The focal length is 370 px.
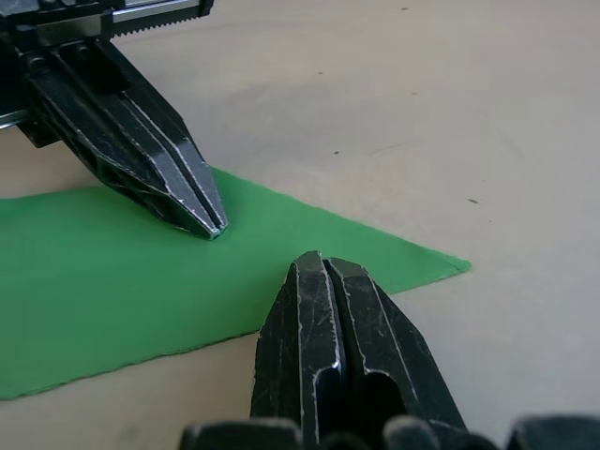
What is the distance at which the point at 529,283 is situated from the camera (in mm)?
104

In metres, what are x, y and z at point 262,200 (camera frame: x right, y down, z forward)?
(-0.013, -0.008, 0.126)

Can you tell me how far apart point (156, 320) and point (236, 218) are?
40mm

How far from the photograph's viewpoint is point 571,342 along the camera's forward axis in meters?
0.09

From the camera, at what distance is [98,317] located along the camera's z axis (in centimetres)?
9.6

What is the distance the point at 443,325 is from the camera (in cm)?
9.7

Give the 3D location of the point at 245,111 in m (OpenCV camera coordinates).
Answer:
(-0.025, -0.050, 0.163)

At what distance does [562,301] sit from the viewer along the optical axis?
0.10 meters

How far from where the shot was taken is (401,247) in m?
0.11

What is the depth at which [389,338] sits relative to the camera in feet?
0.21

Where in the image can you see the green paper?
(104, 282)

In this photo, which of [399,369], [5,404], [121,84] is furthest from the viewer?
[121,84]

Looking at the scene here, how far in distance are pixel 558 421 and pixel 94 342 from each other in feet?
0.32

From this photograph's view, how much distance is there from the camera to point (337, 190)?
0.424ft

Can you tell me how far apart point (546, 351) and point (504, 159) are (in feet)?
0.25

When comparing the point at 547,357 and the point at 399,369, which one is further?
the point at 547,357

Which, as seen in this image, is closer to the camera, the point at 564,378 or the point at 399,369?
the point at 399,369

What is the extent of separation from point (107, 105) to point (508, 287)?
0.13 meters
